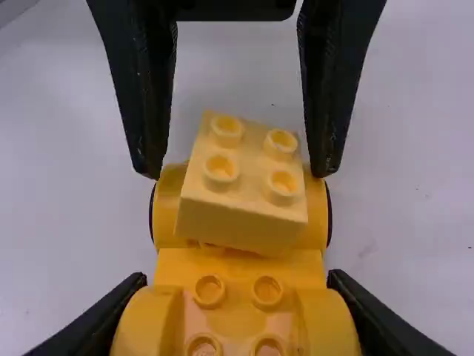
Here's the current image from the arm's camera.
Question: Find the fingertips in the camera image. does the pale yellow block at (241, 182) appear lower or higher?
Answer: higher

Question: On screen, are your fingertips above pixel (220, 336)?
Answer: yes

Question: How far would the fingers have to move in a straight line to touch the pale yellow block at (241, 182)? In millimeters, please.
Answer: 38 mm

